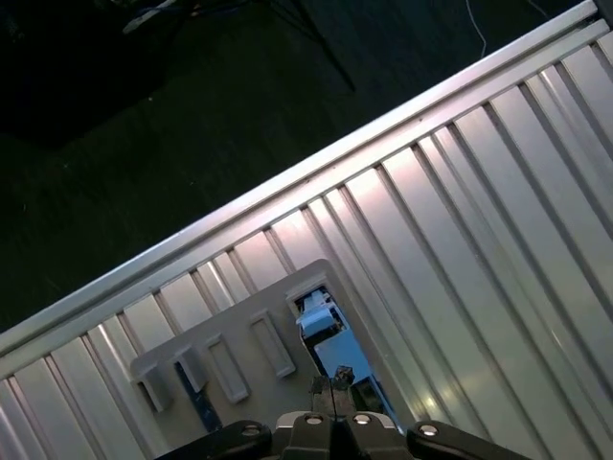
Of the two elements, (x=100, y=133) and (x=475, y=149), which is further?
(x=100, y=133)

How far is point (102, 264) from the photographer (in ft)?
3.802

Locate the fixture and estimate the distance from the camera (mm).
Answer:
(240,335), 341 mm

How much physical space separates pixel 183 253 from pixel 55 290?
105.2 cm

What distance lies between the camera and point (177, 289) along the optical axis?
1.153ft

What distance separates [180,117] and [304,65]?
1.374 feet

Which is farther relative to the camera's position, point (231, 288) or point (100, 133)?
point (100, 133)

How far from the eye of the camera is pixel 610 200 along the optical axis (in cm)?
35.0

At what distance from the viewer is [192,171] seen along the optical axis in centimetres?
116.7

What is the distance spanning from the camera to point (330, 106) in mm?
1172

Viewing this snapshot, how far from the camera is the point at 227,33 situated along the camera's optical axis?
3.905 ft

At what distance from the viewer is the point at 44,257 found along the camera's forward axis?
1.165m

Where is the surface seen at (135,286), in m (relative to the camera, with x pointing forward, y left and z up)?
(0.352, 0.160, -0.048)

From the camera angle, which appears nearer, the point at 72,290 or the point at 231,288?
the point at 231,288

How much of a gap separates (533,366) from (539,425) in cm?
5.4

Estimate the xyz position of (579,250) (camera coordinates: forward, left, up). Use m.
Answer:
(0.349, -0.255, -0.015)

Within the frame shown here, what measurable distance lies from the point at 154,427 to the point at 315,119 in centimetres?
99.6

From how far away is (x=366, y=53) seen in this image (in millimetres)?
1187
